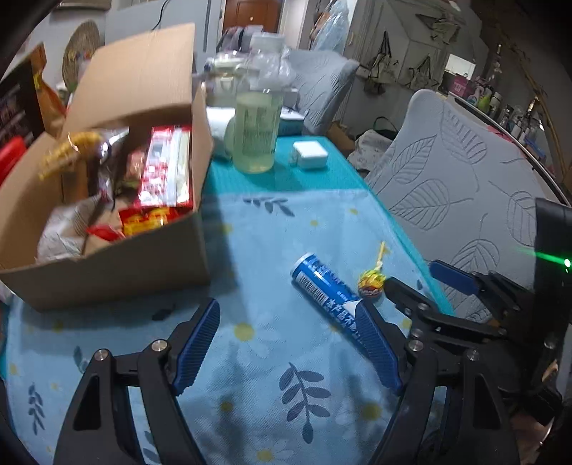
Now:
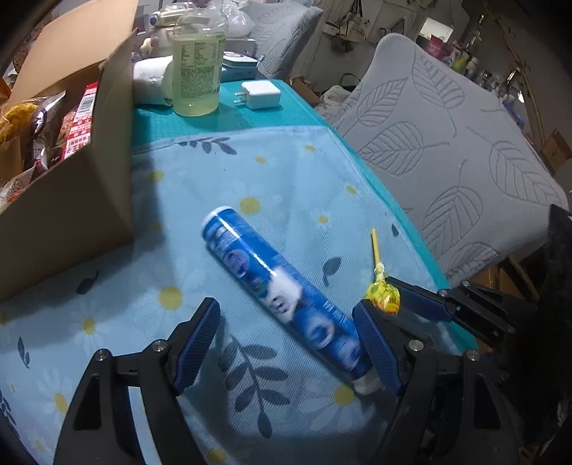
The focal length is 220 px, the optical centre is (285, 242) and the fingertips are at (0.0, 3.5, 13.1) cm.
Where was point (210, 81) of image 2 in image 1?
[269, 142]
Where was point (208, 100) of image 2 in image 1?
[266, 159]
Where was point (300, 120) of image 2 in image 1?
[344, 183]
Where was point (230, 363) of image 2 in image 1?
[287, 384]
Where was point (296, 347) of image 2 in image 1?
[339, 373]
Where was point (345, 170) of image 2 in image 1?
[382, 231]
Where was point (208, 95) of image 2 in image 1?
[266, 155]
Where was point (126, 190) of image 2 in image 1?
[203, 238]
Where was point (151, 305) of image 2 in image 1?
[228, 336]
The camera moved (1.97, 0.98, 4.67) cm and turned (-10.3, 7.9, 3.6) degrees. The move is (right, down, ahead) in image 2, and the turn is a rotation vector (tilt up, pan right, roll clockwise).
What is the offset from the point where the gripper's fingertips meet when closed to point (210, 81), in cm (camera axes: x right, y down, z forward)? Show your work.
In image 1: (269, 142)
Lens distortion: too large to triangulate
Depth by eye ≈ 19.4 cm
Right of the camera ≈ -8.6 cm
Down from the camera ≈ -18.7 cm
From the fingertips = (right, down, depth) − fingertips = (-8.6, -18.7, 19.4) − (0.0, 3.5, 13.1) = (-8.6, -22.2, 6.3) cm
Between the fingers? no
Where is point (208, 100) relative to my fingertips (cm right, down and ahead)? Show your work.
In image 1: (266, 159)
Lens distortion: too large to triangulate
Depth by eye ≈ 21.6 cm
Right of the camera ≈ -9.3 cm
Down from the camera ≈ -17.3 cm
From the fingertips = (right, down, depth) − fingertips = (-9.3, -17.3, 21.6) − (0.0, 3.5, 13.1) = (-9.3, -20.8, 8.5) cm
Between the fingers? no
